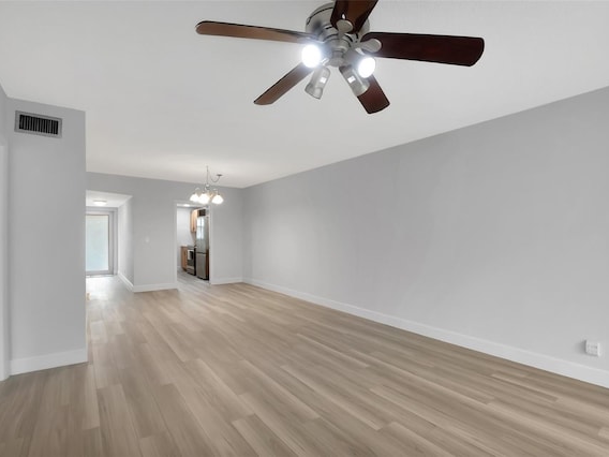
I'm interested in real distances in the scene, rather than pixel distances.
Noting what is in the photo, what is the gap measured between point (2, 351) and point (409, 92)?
4194mm

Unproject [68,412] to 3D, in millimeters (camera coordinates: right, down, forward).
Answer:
(-1701, 1325, 2328)

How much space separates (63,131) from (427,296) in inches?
173

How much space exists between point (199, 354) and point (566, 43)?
4.06 m

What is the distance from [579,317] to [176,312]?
17.1 feet

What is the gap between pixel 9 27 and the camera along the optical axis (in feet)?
6.40

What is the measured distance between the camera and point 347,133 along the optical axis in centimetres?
387

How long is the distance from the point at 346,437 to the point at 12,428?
2197mm

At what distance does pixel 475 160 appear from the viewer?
347cm

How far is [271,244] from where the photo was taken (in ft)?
23.6

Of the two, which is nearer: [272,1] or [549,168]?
[272,1]

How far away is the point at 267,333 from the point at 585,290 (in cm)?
339

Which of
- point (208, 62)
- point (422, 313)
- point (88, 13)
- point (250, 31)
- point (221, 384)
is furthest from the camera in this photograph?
point (422, 313)

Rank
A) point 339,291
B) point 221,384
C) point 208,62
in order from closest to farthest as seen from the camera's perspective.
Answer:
point 208,62
point 221,384
point 339,291

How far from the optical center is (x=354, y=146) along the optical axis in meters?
4.43

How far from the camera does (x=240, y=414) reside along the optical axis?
7.46 ft

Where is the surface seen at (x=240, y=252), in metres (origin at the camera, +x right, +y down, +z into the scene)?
(-1.67, 0.63, 8.35)

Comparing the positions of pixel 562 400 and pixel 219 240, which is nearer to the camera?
pixel 562 400

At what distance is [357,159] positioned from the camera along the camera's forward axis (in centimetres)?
499

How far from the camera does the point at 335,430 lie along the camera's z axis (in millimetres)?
2075

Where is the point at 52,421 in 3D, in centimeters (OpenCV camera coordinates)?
(-173, 132, 222)

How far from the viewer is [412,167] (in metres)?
4.13
